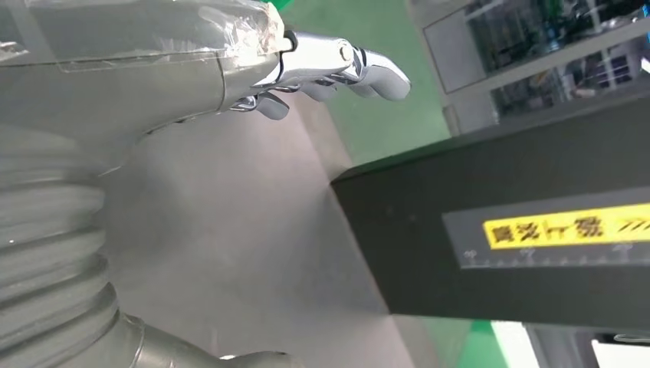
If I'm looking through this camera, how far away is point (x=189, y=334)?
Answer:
approximately 7.2 inches
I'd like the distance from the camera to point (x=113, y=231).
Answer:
approximately 6.4 inches
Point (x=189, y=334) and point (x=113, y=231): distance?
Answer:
approximately 2.7 inches
